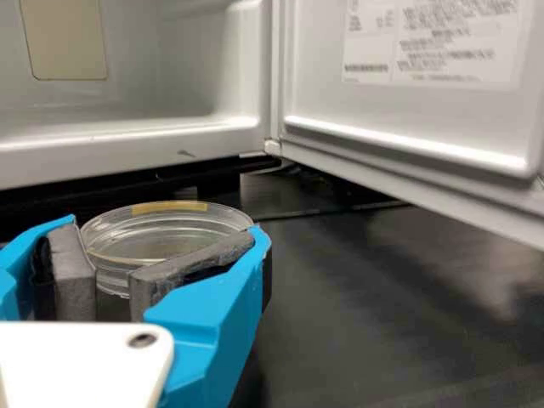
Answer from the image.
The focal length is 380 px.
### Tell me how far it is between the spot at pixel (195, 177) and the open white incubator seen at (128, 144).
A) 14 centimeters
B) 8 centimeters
B

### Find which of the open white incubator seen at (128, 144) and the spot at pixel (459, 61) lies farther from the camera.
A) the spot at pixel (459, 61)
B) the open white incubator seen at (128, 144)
B

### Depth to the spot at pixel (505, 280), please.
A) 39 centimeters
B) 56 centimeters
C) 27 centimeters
C

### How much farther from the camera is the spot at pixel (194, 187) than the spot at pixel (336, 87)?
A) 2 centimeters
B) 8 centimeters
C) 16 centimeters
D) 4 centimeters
B

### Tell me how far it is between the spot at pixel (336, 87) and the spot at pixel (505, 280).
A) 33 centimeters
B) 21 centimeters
B

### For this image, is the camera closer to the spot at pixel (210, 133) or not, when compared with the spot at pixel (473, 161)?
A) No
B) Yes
A

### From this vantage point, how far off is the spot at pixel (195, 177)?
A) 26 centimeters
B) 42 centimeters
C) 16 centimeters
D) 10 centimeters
B

